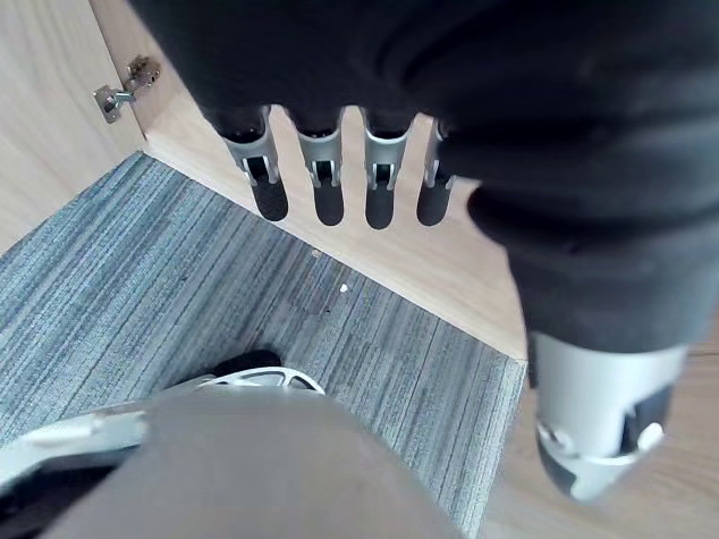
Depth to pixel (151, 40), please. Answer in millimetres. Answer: Close to 463 millimetres.
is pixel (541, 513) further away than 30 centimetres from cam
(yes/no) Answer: yes
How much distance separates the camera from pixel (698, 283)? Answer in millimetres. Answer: Estimated at 41 millimetres.
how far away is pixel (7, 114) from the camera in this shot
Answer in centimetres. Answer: I'd estimate 35.9 centimetres.
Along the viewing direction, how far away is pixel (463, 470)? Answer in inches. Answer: Around 25.6 inches.
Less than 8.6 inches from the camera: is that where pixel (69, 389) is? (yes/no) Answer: no
